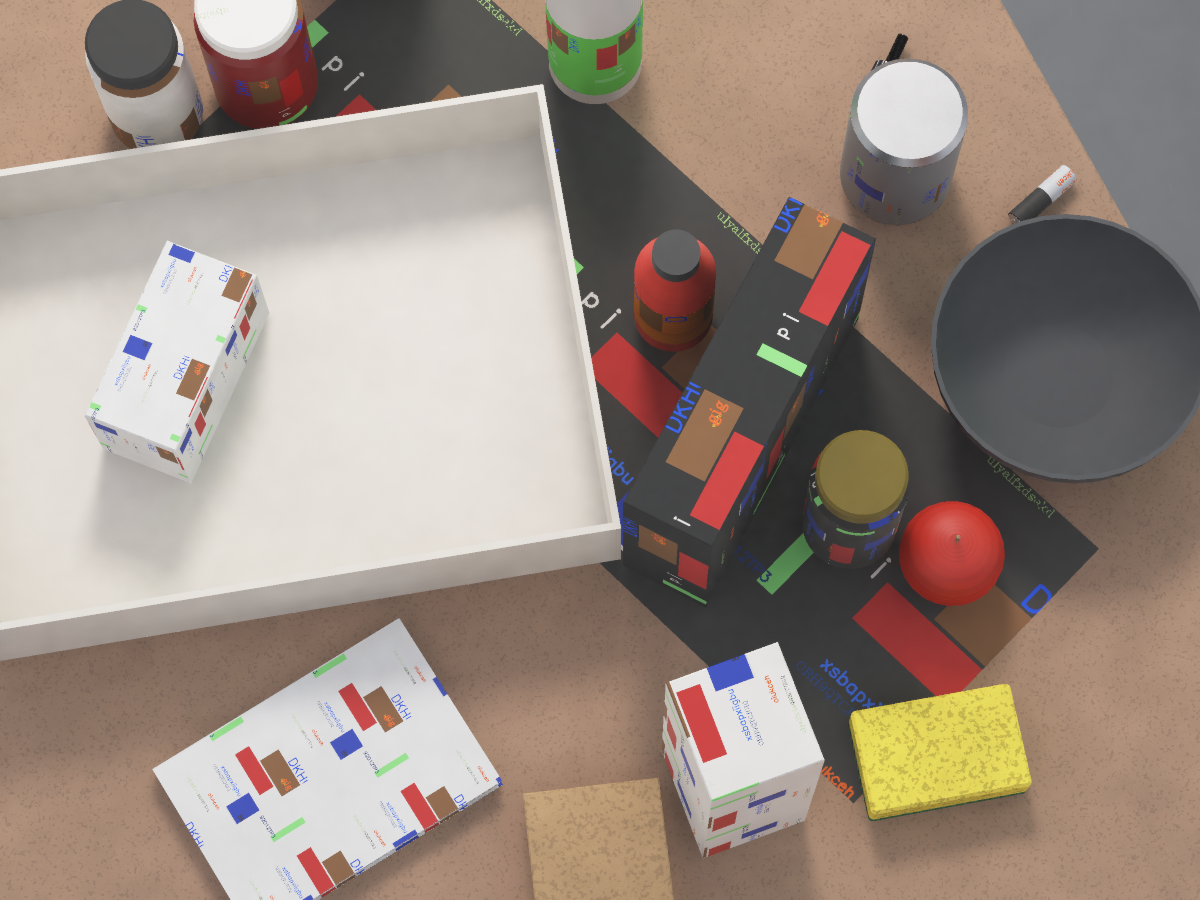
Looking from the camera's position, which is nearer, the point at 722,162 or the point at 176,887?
the point at 176,887

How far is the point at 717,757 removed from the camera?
5.692 ft

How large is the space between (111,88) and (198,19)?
0.071 meters

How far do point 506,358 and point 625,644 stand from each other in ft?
0.672

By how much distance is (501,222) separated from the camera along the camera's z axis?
2.037m

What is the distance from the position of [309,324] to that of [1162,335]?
552mm

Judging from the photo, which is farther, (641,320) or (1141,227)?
(1141,227)

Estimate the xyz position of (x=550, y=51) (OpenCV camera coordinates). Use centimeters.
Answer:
(-3.2, -26.2, 202.9)

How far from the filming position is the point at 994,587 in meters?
1.967

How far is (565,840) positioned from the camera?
1898 mm

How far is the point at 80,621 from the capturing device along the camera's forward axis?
1.899 metres

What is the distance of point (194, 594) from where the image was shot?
189.2 cm

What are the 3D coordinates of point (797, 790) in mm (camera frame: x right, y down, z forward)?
(115, 198, 1801)

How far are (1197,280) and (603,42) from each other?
0.988m

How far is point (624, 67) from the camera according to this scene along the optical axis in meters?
2.022

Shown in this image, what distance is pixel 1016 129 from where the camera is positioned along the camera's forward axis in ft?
6.748

